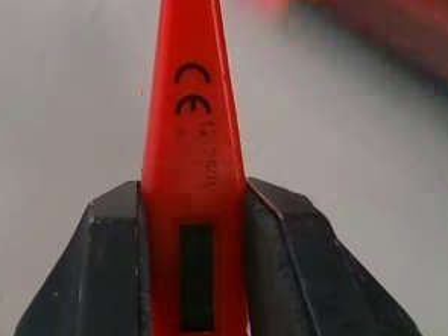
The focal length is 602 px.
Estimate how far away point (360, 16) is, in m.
0.16
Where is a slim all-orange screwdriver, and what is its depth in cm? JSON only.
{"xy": [189, 129], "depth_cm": 9.0}
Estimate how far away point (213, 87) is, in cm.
9.1
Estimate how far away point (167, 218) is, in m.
0.09
